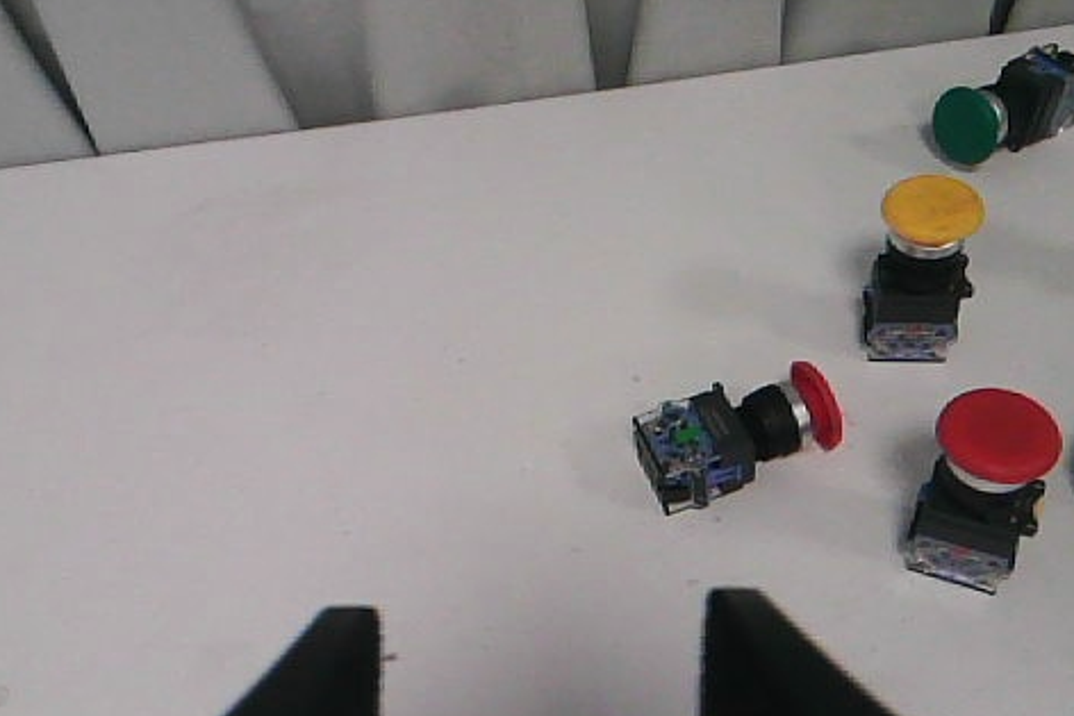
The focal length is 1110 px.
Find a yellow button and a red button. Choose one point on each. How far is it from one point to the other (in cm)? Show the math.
Yellow button: at (931, 212), depth ≈ 42.7 cm
Red button: at (997, 435), depth ≈ 36.1 cm
Offset across the image ≈ 8.3 cm
Depth offset = 42.7 - 36.1 = 6.6 cm
Total distance = √(offset across the image² + depth offset²) = √(8.3² + 6.6²) = 10.6 cm
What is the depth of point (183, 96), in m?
0.591
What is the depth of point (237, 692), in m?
0.405
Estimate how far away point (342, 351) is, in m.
0.507
